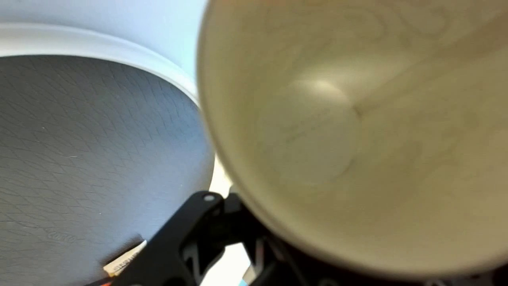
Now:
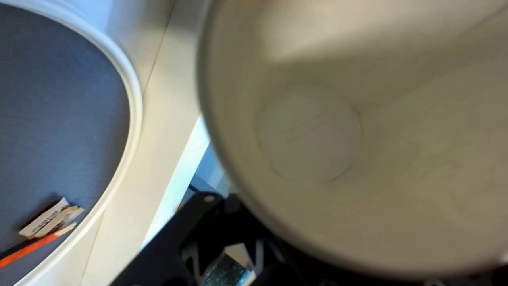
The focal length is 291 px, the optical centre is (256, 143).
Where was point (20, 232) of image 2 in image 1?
[105, 268]
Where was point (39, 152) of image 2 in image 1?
[134, 193]
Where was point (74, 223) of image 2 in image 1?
hidden
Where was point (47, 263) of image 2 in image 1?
out of view
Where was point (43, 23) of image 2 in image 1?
[156, 82]
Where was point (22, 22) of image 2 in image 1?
[142, 81]
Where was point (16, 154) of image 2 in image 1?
[116, 192]
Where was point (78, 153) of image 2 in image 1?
[164, 199]
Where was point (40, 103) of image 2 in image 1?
[142, 149]
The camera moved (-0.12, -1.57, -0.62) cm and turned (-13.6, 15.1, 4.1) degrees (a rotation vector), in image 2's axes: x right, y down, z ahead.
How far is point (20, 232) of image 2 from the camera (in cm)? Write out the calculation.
Same point in image 1: (105, 268)
Lens distortion: small
Without the rotation = (105, 268) rotated by (13.6, -15.1, -4.1) degrees = (17, 221)
Disparity in y = 221 − 232 = -11 px
Pixels from centre = 221 − 143 = 78 px
Depth = (focal length × move down − pixels from centre × move ahead) / disparity = (291 × (-1.57) − 78 × (-0.62)) / (-11) = (-456.87 − (-48.36)) / (-11) = -408.51 / (-11) = 37.1 cm
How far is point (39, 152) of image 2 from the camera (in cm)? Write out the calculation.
Same point in image 1: (134, 193)
Lens distortion: small
Without the rotation = (134, 193) rotated by (13.6, -15.1, -4.1) degrees = (35, 138)
Disparity in y = 138 − 152 = -14 px
Pixels from centre = 138 − 143 = -5 px
Depth = (focal length × move down − pixels from centre × move ahead) / disparity = (291 × (-1.57) − (-5) × (-0.62)) / (-14) = (-456.87 − 3.1) / (-14) = -459.97 / (-14) = 32.9 cm
